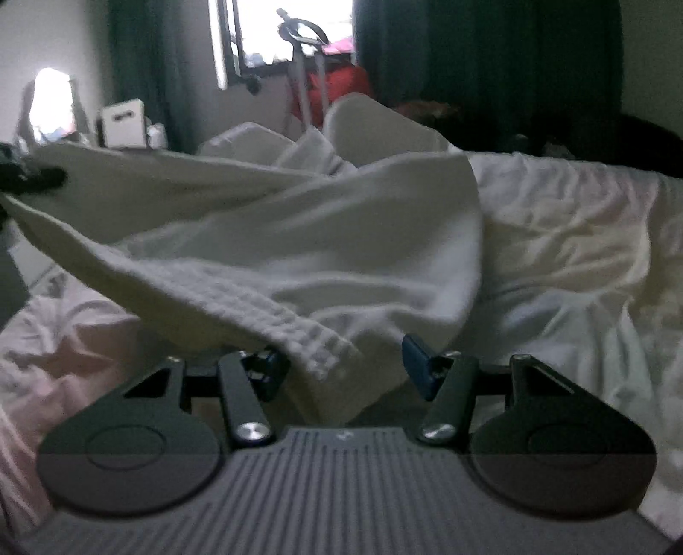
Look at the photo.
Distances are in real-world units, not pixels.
Going straight from point [255, 21] to point [567, 187] covers 6.4 ft.
The real-world distance between point [226, 114] and point [610, 279] is approximately 6.4 ft.
Taking point [518, 302] as the reference, point [199, 134] is farther away by 4.7 ft.
Point [226, 114] is at a depth of 5.4 ft.
As the crow flies, point [520, 82] to point [518, 302] is 5.2 ft.
In this image, the depth of point [520, 82] is roughly 4.2 ft.
The distance from the camera to point [610, 279] comes out to 0.9 ft.
